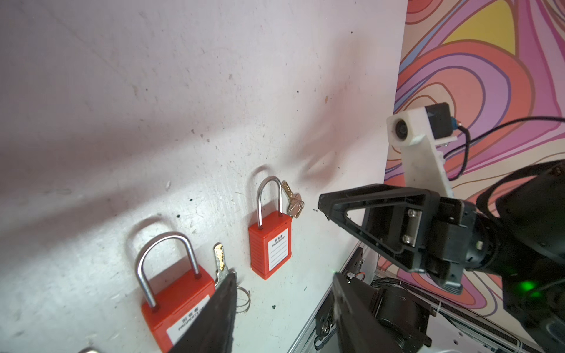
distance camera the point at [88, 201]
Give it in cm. 9.2
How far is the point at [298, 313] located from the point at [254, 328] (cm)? 10.3
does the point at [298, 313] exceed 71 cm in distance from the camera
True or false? False.
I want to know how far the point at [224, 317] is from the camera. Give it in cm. 7.8
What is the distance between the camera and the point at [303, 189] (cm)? 23.4
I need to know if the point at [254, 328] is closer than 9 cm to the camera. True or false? False.
